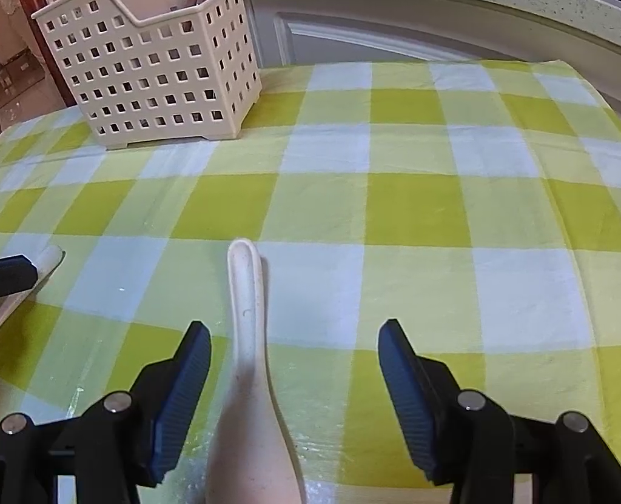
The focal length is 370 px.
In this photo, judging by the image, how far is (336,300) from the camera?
17.0 centimetres

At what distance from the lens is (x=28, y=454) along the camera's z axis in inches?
2.10

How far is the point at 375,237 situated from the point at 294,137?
109mm

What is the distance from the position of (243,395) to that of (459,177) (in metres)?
0.170

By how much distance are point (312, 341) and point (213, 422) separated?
0.055 metres

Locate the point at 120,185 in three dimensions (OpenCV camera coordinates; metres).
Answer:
(-0.144, -0.050, 0.255)

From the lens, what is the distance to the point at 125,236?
0.217 meters

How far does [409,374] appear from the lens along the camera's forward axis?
3.63 inches

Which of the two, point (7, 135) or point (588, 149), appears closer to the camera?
point (588, 149)

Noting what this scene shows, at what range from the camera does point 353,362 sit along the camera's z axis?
15.0 centimetres

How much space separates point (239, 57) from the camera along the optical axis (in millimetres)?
251

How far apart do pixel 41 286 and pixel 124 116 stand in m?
0.149

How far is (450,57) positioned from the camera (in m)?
0.413

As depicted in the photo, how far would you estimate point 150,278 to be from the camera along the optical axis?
19.3cm

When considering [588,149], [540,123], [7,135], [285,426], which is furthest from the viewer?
[7,135]

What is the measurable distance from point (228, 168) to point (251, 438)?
0.579 ft

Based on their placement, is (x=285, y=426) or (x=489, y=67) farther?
(x=489, y=67)

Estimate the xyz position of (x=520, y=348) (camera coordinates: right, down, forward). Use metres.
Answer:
(0.091, 0.042, 0.140)

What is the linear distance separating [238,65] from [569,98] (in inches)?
11.42

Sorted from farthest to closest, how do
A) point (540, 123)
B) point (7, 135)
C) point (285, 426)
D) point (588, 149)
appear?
point (7, 135)
point (540, 123)
point (588, 149)
point (285, 426)

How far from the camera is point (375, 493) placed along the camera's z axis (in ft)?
0.376

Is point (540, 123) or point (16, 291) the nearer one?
point (16, 291)

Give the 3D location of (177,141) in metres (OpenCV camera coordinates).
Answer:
(-0.108, -0.089, 0.280)
